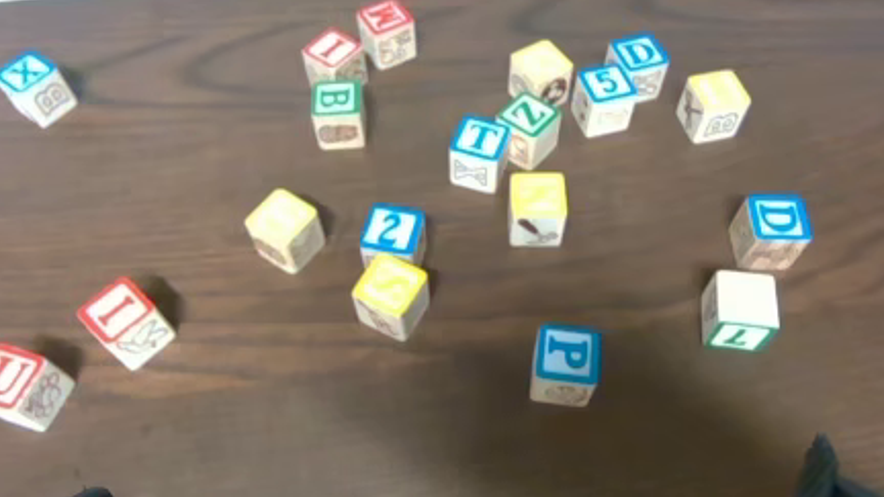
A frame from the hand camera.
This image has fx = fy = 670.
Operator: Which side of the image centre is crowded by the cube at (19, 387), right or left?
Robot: left
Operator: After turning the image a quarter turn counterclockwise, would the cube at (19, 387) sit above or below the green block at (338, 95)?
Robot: below
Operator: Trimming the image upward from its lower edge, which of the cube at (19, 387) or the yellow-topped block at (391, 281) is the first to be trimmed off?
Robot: the cube
